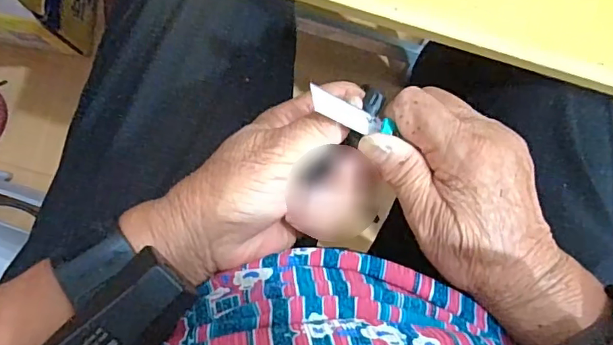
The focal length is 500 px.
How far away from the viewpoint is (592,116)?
1.113 ft

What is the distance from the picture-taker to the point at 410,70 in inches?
12.89

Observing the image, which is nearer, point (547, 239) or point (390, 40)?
point (547, 239)

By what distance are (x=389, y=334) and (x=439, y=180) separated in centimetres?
8.3

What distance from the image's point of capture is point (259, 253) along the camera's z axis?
279 millimetres

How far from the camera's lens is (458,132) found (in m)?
0.250

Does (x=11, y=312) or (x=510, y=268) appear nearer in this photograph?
(x=11, y=312)

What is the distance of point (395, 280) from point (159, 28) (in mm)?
207

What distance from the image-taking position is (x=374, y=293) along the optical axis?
25.0cm

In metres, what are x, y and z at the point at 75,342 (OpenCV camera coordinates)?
(-0.093, 0.069, 0.203)

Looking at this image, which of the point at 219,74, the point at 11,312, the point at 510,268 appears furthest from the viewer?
the point at 219,74

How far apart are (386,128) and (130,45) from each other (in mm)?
166

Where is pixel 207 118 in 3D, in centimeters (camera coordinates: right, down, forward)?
(-6.1, -3.3, 30.9)

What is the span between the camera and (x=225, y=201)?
24.8 cm

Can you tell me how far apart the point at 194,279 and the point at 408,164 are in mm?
128

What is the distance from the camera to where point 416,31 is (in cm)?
32.0

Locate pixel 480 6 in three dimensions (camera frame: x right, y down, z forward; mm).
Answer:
(113, -108, 326)

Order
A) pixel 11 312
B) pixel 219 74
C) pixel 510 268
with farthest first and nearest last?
pixel 219 74 → pixel 510 268 → pixel 11 312

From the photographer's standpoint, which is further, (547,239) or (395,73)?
(395,73)

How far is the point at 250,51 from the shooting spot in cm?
33.2

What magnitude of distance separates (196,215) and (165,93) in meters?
0.091

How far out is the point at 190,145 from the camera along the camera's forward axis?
0.978 ft

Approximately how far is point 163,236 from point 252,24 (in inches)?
6.18
